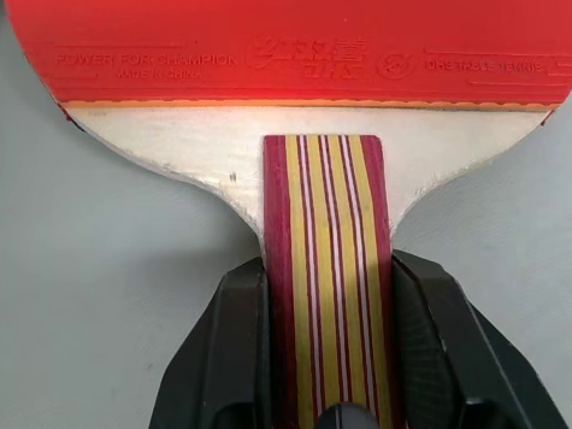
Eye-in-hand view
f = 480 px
> is the table tennis paddle at pixel (x=298, y=23) closer than 19 centimetres to the camera
(Y/N)
Y
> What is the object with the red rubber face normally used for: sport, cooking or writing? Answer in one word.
Sport
> Work out how far the point at (x=66, y=99) is from the camera's viewpoint.
It's about 9.9 centimetres away.
> Quick one: depth of the point at (x=143, y=140)?
Somewhere near 9.9 centimetres.
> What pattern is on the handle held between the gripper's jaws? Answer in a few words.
Lengthwise stripes
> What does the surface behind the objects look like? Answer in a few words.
Plain, smooth grey surface
> How far back from the lens is the point at (x=494, y=188)?
It's 12.2 centimetres away.
